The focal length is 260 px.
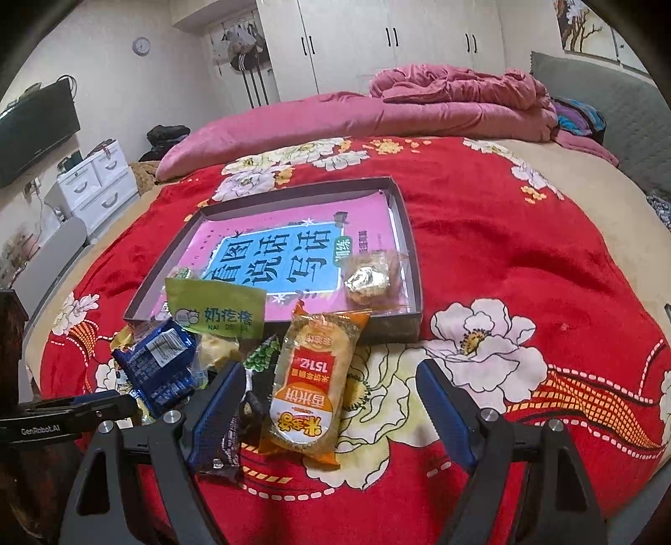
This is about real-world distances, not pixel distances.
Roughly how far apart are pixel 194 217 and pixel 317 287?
258 millimetres

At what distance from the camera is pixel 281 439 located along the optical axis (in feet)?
0.42

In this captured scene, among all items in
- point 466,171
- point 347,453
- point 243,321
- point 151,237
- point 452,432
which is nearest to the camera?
point 452,432

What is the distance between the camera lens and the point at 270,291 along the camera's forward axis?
243 millimetres

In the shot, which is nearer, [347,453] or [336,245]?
[347,453]

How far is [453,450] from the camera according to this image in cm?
6.9

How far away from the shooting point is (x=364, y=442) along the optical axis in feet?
0.44

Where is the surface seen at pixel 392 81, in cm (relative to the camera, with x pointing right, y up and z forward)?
(22.6, 79.4, 70.1)

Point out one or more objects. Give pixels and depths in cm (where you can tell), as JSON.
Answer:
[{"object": "TV", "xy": [33, 130]}, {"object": "orange rice-cracker pack", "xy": [310, 385], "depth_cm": 14.1}, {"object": "pink quilt", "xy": [420, 107], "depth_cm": 53.7}, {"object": "gold-wrapped pastry", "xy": [373, 278], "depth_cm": 19.3}, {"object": "blue Oreo pack", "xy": [157, 362], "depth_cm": 15.7}, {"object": "shallow grey box", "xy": [413, 268], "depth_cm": 20.4}]

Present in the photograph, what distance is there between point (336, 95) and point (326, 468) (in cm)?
106.4

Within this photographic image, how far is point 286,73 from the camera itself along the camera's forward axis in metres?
1.81

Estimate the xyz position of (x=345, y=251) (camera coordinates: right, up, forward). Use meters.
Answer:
(0.014, 0.043, 0.264)

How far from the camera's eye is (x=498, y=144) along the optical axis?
1.739ft

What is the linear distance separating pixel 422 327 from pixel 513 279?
11.7cm

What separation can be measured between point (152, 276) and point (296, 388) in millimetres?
253

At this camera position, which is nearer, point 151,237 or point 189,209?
point 151,237

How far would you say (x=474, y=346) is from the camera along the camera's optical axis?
0.16m

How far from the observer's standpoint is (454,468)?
109 mm
